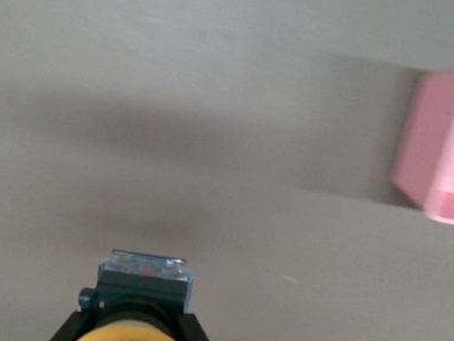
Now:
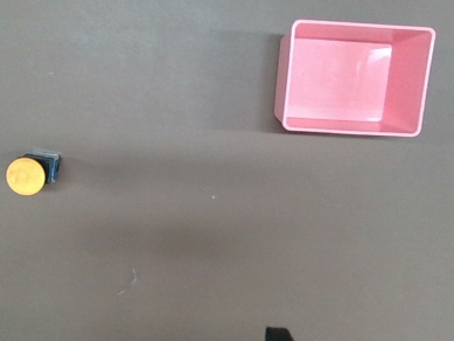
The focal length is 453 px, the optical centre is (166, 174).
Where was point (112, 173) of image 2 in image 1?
[158, 233]
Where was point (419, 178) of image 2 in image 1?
out of view
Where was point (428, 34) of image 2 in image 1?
out of view
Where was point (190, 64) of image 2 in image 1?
[289, 97]
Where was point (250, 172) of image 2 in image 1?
[346, 251]
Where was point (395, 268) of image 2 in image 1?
out of view
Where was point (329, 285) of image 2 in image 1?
out of view
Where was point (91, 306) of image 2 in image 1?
out of view
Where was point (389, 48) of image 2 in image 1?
out of view
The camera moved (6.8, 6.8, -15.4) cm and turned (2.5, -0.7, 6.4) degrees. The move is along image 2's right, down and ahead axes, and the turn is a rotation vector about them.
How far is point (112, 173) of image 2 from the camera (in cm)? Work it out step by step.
Same point in image 1: (158, 233)
Lens distortion: small
Corrected for the turn = (158, 233) rotated by (-2.5, 0.7, -6.4) degrees = (171, 253)
Shift in y = 253 − 173 = 80 px
Pixels from centre = 253 − 174 = 79 px
Depth = (focal length × move down − pixels from centre × move ahead) / shift = (453 × 6.8 − 79 × (-15.4)) / 80 = (3080.4 − (-1216.6)) / 80 = 4297 / 80 = 53.7 cm
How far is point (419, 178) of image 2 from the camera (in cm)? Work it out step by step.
Same point in image 1: out of view, so can't triangulate
Depth ≈ 54.2 cm
